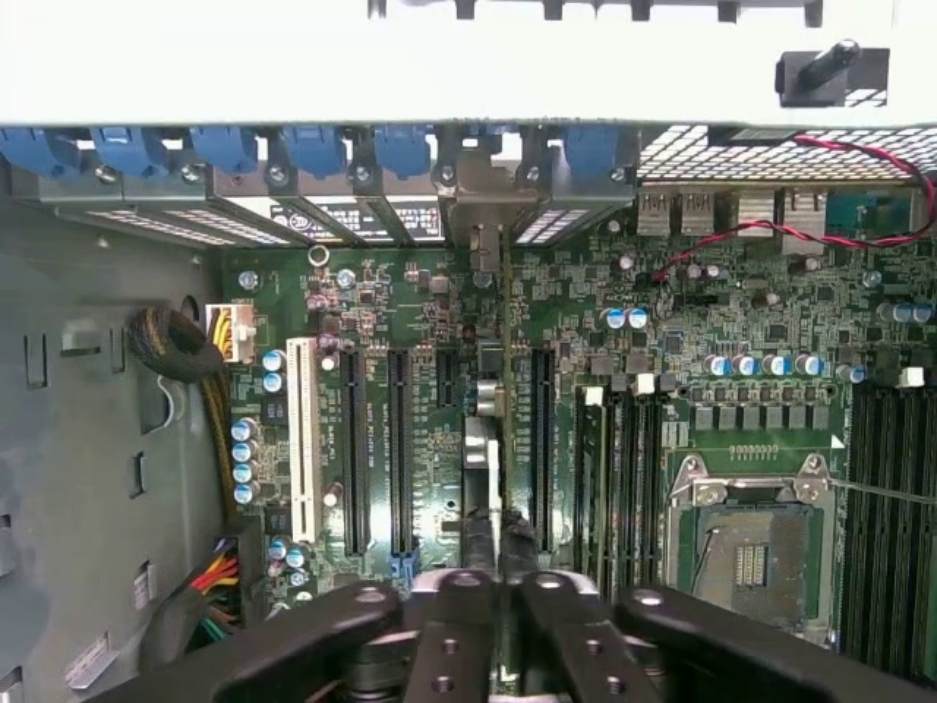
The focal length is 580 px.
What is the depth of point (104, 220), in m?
0.16
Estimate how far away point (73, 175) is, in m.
0.13
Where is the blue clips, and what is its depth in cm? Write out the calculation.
Location: (316, 145)
Edge pixels: (287, 152), (346, 152)
Span in pixels = 346 - 287 = 59 px
True span ≈ 1.3 cm
Distance from the camera = focal length * true span / span in pixels = 580 * 1.3 / 59 = 12.8 cm
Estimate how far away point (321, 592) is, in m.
0.26
